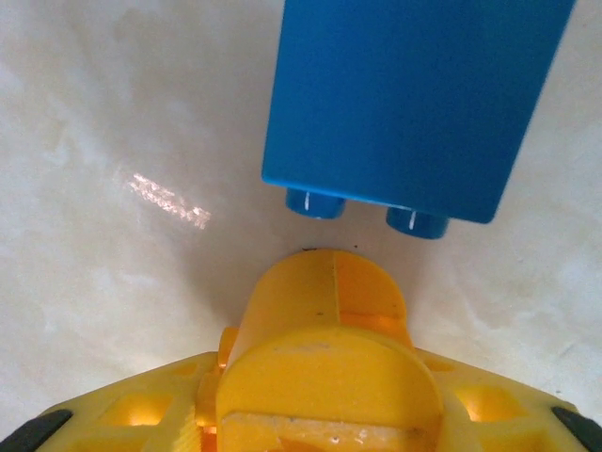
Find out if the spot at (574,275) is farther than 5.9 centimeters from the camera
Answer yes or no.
Yes.
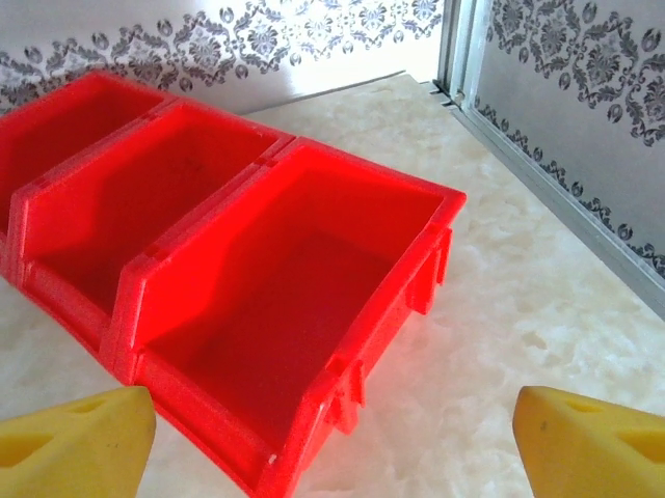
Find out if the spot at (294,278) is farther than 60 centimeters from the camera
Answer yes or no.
No.
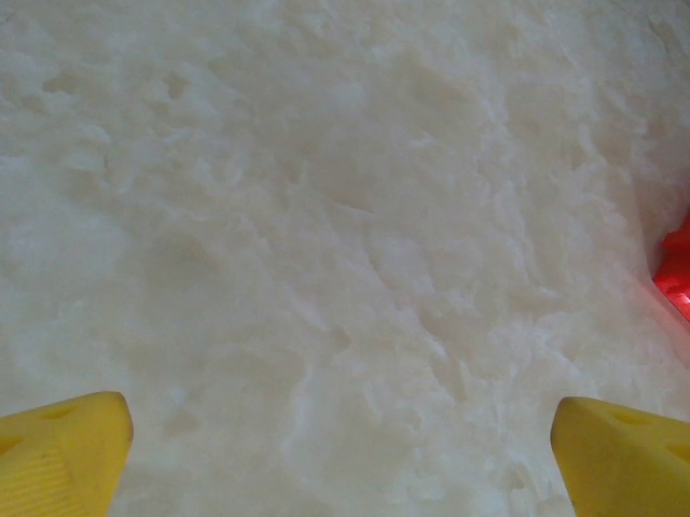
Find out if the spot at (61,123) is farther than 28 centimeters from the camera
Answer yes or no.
No.
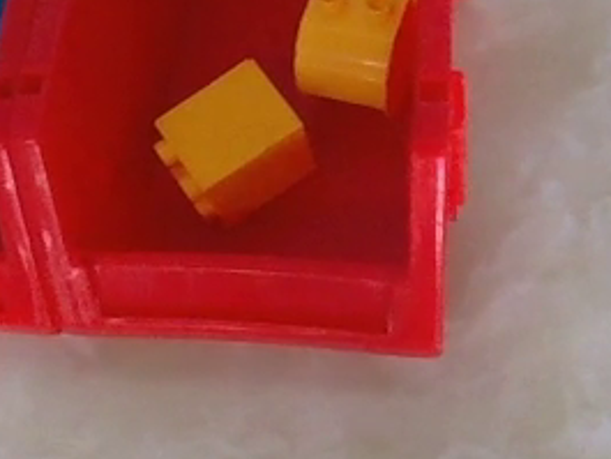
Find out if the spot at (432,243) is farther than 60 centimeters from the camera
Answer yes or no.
No.
